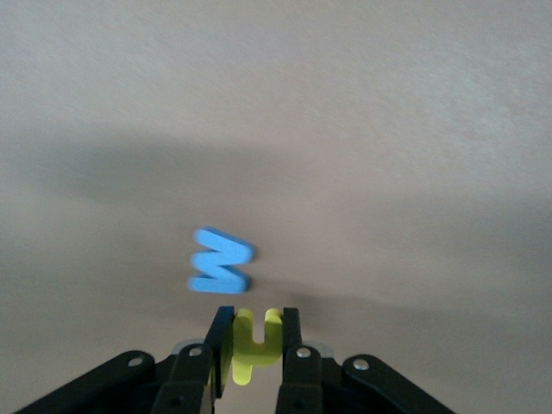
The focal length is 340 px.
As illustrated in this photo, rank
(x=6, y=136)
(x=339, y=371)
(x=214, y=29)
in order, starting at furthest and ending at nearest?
(x=6, y=136)
(x=214, y=29)
(x=339, y=371)

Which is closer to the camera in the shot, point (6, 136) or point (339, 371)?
point (339, 371)

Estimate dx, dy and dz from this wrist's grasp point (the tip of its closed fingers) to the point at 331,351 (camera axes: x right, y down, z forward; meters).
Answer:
(0.041, 0.018, 0.026)

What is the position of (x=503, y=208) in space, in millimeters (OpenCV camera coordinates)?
(117, -1, 172)

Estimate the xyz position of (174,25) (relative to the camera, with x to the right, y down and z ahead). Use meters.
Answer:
(-0.053, -0.094, 0.168)

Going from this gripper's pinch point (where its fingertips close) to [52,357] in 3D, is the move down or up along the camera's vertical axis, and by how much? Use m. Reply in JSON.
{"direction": "down", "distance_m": 0.038}

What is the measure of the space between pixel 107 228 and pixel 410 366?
200mm

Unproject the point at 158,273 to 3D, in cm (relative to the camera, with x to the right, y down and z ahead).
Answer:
(-7.3, 3.8, 20.2)

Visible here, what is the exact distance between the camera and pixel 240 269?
0.195 m

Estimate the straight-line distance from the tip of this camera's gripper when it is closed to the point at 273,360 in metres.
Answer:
0.018

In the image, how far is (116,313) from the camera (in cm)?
21.2

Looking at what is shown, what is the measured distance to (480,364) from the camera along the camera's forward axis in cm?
19.4

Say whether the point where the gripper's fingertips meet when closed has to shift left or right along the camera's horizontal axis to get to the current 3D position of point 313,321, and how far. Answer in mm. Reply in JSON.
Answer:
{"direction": "right", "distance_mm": 31}

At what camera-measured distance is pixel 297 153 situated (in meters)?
0.177

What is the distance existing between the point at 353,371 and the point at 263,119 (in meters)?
0.124

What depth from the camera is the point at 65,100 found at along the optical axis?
0.183 m

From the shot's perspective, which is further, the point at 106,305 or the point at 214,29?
the point at 106,305

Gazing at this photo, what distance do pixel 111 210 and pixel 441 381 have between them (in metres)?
0.221

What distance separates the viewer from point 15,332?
0.224m

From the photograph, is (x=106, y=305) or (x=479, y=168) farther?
(x=106, y=305)

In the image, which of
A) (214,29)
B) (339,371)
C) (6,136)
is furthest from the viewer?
(6,136)

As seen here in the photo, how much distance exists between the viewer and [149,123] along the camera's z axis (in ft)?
0.594

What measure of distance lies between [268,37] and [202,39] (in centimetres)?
3.4

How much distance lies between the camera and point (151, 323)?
0.211 m

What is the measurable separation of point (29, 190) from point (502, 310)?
28.2 centimetres

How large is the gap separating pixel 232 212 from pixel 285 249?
3.6cm

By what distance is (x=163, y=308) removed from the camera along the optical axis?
8.15 inches
